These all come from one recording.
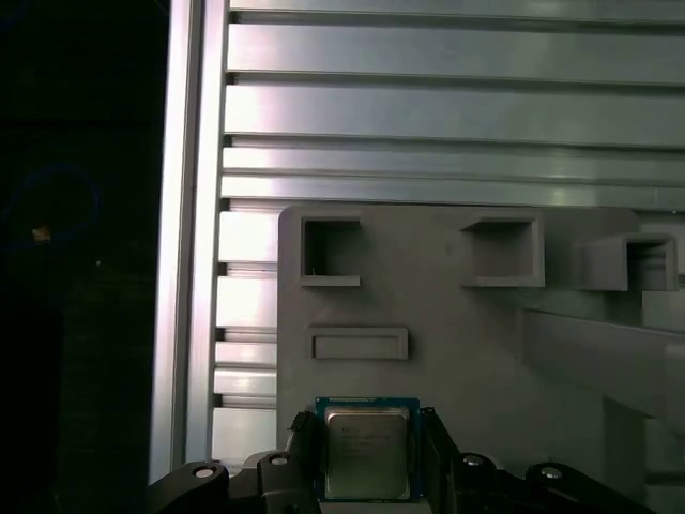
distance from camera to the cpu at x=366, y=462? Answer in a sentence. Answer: That's 140 millimetres.
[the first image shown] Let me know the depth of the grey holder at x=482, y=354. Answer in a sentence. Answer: It's roughly 249 millimetres from the lens.
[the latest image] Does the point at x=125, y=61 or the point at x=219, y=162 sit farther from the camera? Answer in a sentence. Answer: My answer is the point at x=125, y=61.
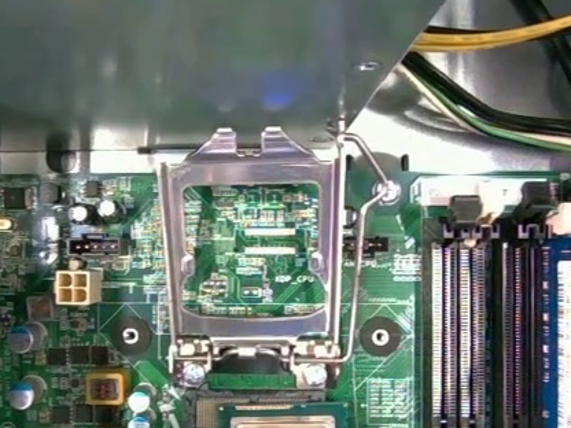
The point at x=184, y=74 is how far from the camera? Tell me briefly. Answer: 104 millimetres from the camera.
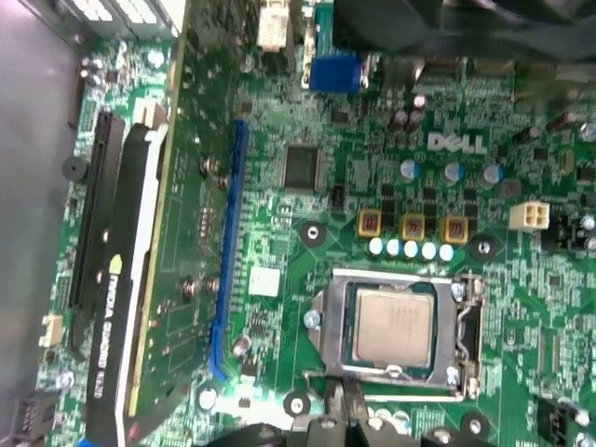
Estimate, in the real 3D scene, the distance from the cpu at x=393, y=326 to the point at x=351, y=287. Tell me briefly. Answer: Just about 24 millimetres.
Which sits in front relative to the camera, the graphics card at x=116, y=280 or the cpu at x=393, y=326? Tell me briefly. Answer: the graphics card
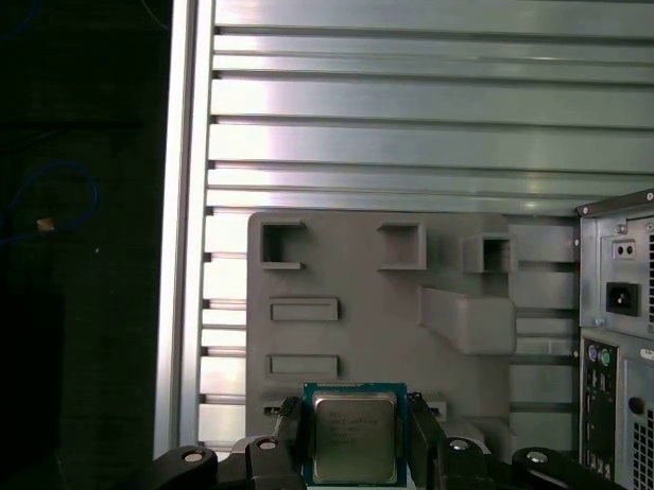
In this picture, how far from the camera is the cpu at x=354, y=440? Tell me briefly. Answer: 140 millimetres, roughly.
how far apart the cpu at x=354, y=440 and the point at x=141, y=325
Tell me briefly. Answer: Roughly 1204 millimetres.
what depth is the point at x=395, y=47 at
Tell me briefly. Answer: Depth: 367 millimetres.
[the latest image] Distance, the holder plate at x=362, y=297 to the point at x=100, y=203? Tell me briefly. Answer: Just about 1134 millimetres.
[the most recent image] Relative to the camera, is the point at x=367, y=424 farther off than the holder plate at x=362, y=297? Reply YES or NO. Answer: NO
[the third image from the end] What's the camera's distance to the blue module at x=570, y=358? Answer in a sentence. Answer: The blue module at x=570, y=358 sits about 147 millimetres away.
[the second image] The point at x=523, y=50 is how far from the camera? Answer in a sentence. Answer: The point at x=523, y=50 sits about 185 millimetres away.
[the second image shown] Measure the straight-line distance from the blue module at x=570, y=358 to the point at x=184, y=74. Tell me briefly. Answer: 121 millimetres
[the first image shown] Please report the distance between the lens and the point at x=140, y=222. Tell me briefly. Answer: Maybe 1121 millimetres.
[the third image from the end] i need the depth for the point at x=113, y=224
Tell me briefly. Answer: Approximately 162 millimetres.
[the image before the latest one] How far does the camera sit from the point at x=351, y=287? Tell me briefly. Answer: Roughly 160 millimetres from the viewpoint.
